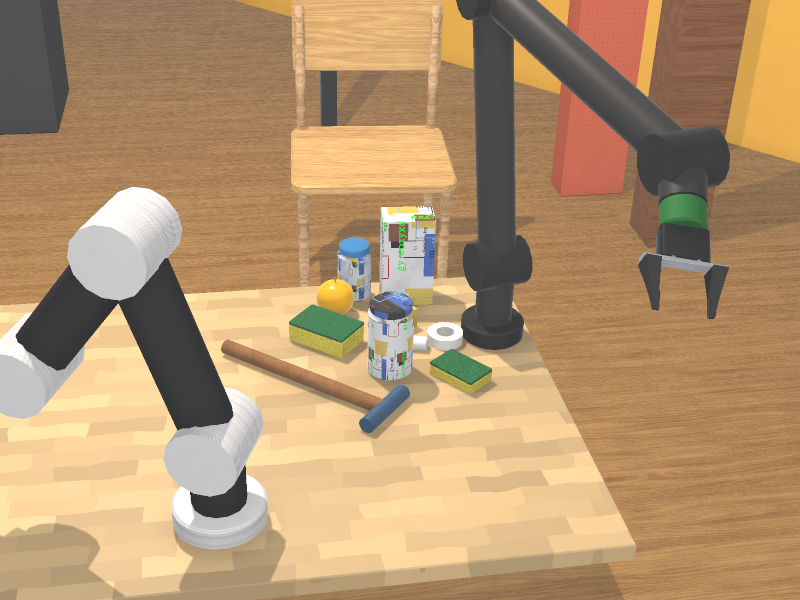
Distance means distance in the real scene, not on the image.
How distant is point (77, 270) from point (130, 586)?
423 mm

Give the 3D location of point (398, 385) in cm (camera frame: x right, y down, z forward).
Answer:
(-0.2, 13.9, 177.9)

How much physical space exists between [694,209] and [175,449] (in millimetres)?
744

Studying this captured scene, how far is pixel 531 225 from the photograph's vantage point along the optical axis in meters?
3.716

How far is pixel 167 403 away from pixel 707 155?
30.86 inches

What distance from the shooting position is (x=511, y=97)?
1775 mm

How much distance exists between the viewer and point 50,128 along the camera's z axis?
4.291m

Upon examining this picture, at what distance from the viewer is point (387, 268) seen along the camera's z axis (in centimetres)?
200.1

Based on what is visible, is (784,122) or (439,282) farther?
(784,122)

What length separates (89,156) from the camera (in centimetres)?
411.8

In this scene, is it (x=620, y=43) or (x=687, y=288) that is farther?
(x=620, y=43)

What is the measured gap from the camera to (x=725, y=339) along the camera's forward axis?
3.123 metres

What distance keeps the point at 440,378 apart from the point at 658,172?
0.545 m

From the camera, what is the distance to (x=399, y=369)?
1.817 m

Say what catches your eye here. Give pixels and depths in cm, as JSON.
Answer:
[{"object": "jar", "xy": [355, 266], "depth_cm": 200.6}]

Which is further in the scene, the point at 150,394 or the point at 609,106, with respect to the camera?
the point at 150,394

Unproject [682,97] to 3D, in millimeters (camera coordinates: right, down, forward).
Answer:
(860, -617, 3338)

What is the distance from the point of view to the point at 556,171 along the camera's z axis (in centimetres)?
394.1
